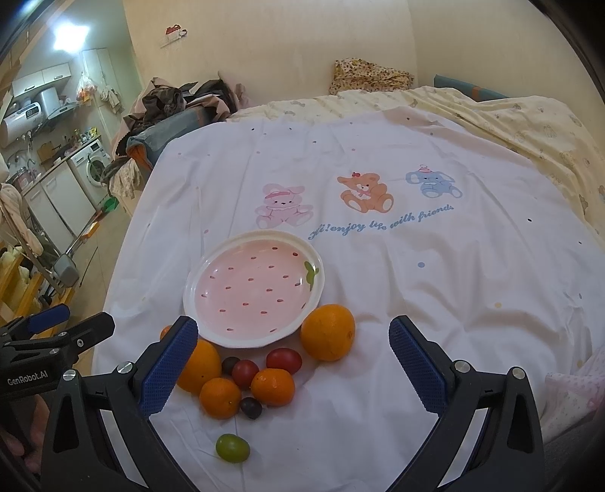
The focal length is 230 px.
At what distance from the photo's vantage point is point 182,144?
59.5cm

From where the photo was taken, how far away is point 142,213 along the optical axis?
0.459 m

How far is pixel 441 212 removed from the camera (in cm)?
34.3

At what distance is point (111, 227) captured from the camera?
1647 mm

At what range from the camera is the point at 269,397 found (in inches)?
7.35

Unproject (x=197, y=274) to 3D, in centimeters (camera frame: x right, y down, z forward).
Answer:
(-14.6, 3.4, 33.3)

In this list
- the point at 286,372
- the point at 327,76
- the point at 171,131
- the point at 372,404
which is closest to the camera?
the point at 372,404

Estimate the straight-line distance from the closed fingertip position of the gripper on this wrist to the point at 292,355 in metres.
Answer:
0.124

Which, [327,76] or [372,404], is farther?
[327,76]

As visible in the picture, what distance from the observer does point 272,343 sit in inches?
10.10

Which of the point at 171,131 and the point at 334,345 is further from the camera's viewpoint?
the point at 171,131

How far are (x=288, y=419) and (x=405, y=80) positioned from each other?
190.5 cm

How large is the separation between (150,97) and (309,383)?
1065mm

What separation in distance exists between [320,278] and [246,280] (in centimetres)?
11.3

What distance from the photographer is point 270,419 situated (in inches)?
7.24

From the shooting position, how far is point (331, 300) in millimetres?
283

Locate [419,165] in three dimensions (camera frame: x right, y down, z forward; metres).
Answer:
(0.297, -0.205, 0.469)

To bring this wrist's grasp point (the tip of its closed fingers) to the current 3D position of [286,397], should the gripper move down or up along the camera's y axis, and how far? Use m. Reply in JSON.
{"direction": "down", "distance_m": 0.100}

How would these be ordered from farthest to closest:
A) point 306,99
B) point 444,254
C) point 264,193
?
1. point 306,99
2. point 264,193
3. point 444,254

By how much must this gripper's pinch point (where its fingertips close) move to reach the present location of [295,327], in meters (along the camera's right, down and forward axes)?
(0.001, 0.046, 0.116)

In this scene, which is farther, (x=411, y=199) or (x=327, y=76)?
(x=327, y=76)

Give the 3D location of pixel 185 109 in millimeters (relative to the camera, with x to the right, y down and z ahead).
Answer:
(-470, -619, 796)

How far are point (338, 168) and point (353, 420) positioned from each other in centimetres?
49.4

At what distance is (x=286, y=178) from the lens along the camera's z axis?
51.9 centimetres

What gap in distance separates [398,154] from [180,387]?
0.645 metres

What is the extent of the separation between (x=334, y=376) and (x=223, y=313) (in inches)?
6.67

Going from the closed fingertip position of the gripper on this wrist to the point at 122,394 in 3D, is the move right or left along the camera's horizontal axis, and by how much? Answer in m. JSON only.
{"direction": "left", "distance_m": 0.055}
